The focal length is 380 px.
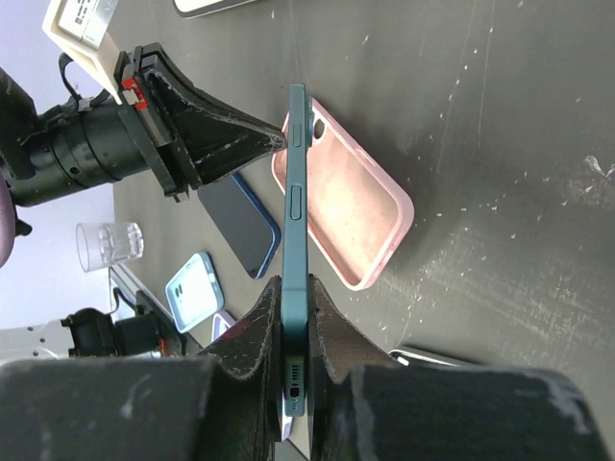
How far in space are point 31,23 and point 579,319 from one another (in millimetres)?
857

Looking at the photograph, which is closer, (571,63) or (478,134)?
(571,63)

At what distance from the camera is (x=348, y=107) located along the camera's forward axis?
0.27 meters

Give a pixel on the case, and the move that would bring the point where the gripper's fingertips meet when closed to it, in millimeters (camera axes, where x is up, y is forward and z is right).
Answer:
(346, 202), offset (44, 131, 33)

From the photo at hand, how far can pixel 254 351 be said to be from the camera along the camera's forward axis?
7.8 centimetres

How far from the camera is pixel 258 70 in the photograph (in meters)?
0.35

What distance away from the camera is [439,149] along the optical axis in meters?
0.22

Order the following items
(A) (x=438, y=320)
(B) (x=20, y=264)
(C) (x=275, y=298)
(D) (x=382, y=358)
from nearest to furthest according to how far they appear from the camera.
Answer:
(D) (x=382, y=358) → (C) (x=275, y=298) → (A) (x=438, y=320) → (B) (x=20, y=264)

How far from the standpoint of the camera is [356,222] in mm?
274

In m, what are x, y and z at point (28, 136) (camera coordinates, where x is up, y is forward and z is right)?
(0.064, 0.246, -0.185)

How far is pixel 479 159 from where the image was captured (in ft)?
0.68

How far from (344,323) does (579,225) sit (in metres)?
0.14

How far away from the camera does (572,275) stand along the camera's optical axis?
0.18 m

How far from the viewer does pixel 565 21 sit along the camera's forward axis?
170 mm

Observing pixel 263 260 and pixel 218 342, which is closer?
pixel 218 342

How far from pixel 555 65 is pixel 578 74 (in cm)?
1.1

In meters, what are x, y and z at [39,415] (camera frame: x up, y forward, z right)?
(-0.015, 0.031, -0.022)

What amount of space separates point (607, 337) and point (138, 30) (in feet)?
2.14
